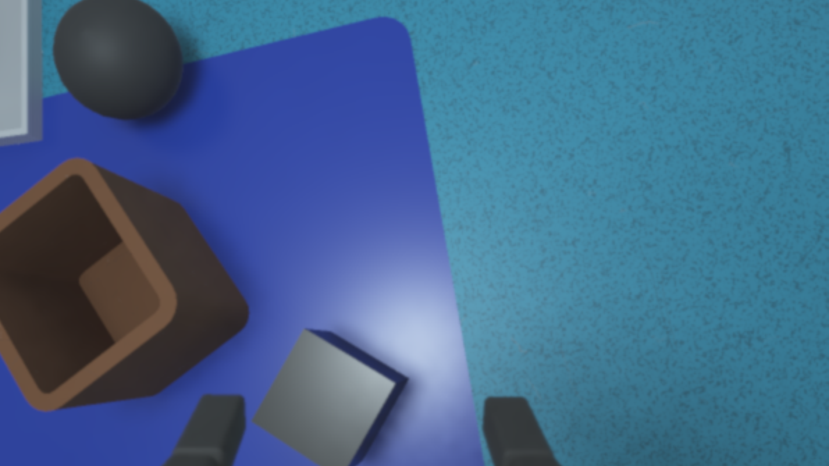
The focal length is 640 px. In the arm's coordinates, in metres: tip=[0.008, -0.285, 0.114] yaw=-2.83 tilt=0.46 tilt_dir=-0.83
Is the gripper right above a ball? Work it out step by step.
Ball: at (117, 56)
Going straight down, the gripper lands at: (444, 373)
Error right in the image: about -0.162 m
Error up in the image: about 0.159 m
Image right, in the arm's axes = (cos(yaw), sin(yaw)) = (cos(-2.83), sin(-2.83)) = (-0.952, -0.307)
Image up, in the arm's axes = (-sin(yaw), cos(yaw)) = (0.307, -0.952)
Move = error right * image right + error up * image up = -0.162 * (-0.952, -0.307) + 0.159 * (0.307, -0.952) = (0.203, -0.102) m
New position = tip + move = (0.008, -0.285) + (0.203, -0.102) = (0.211, -0.387) m
Distance to move = sqrt(0.203^2 + (-0.102)^2) = 0.227 m
Lined up (within 0.02 m)? 0.227 >= 0.02, so no
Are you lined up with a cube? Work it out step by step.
Cube: at (330, 401)
Going straight down, the gripper lands at: (444, 373)
Error right in the image: about -0.049 m
Error up in the image: about -0.012 m
Image right, in the arm's axes = (cos(yaw), sin(yaw)) = (cos(-2.83), sin(-2.83)) = (-0.952, -0.307)
Image up, in the arm's axes = (-sin(yaw), cos(yaw)) = (0.307, -0.952)
Move = error right * image right + error up * image up = -0.049 * (-0.952, -0.307) + (-0.012) * (0.307, -0.952) = (0.043, 0.026) m
New position = tip + move = (0.008, -0.285) + (0.043, 0.026) = (0.051, -0.259) m
Distance to move = sqrt(0.043^2 + 0.026^2) = 0.050 m
Lined up (within 0.02 m)? 0.050 >= 0.02, so no
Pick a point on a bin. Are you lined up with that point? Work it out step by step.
Bin: at (95, 290)
Going straight down, the gripper lands at: (444, 373)
Error right in the image: about -0.204 m
Error up in the image: about 0.045 m
Image right, in the arm's axes = (cos(yaw), sin(yaw)) = (cos(-2.83), sin(-2.83)) = (-0.952, -0.307)
Image up, in the arm's axes = (-sin(yaw), cos(yaw)) = (0.307, -0.952)
Move = error right * image right + error up * image up = -0.204 * (-0.952, -0.307) + 0.045 * (0.307, -0.952) = (0.208, 0.020) m
New position = tip + move = (0.008, -0.285) + (0.208, 0.020) = (0.216, -0.265) m
Distance to move = sqrt(0.208^2 + 0.020^2) = 0.209 m
Lined up (within 0.02 m)? 0.209 >= 0.02, so no
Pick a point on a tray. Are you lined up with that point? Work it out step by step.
Tray: at (11, 57)
Going straight down, the gripper lands at: (444, 373)
Error right in the image: about -0.273 m
Error up in the image: about 0.192 m
Image right, in the arm's axes = (cos(yaw), sin(yaw)) = (cos(-2.83), sin(-2.83)) = (-0.952, -0.307)
Image up, in the arm's axes = (-sin(yaw), cos(yaw)) = (0.307, -0.952)
Move = error right * image right + error up * image up = -0.273 * (-0.952, -0.307) + 0.192 * (0.307, -0.952) = (0.319, -0.099) m
New position = tip + move = (0.008, -0.285) + (0.319, -0.099) = (0.327, -0.384) m
Distance to move = sqrt(0.319^2 + (-0.099)^2) = 0.334 m
Lined up (within 0.02 m)? 0.334 >= 0.02, so no
